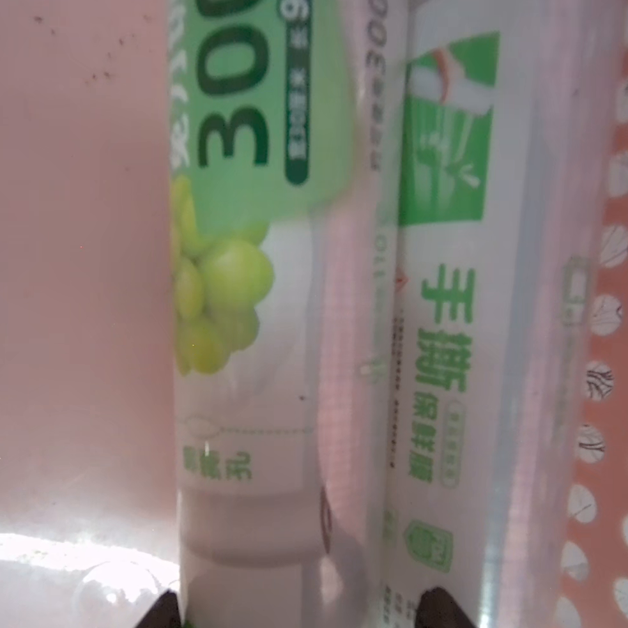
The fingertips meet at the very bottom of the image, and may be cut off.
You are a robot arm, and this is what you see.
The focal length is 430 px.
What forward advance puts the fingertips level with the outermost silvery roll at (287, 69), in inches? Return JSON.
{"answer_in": 0.7}
